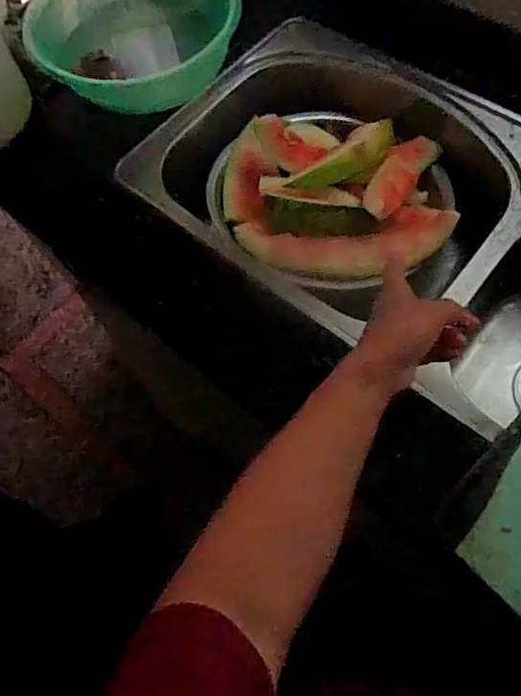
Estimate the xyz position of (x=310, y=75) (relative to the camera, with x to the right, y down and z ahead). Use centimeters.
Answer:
(7.7, -42.3, 79.5)

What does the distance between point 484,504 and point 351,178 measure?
464 mm

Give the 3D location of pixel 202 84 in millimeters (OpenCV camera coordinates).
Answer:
(-80, -366, 723)

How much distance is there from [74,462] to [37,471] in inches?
3.94

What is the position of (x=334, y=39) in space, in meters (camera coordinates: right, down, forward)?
(0.119, -0.492, 0.811)

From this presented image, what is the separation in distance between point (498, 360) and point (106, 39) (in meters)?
0.765

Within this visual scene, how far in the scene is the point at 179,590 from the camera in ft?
0.994

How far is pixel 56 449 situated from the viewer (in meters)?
1.468

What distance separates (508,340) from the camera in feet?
2.493

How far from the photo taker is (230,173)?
0.791 m

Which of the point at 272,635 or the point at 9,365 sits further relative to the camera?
the point at 9,365

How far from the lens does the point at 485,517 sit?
489mm

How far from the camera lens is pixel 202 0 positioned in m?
0.801

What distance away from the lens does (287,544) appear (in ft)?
1.069

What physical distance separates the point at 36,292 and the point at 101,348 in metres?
0.275

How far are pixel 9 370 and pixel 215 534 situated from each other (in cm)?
136.6

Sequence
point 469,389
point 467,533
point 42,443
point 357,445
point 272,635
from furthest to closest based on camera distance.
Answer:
point 42,443, point 469,389, point 467,533, point 357,445, point 272,635

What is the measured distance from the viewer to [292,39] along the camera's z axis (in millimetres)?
816

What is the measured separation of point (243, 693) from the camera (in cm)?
26.8

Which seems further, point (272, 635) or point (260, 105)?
point (260, 105)

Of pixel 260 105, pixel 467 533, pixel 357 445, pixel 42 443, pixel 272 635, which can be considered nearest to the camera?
pixel 272 635

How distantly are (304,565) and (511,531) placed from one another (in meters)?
0.253

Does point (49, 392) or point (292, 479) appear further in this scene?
point (49, 392)
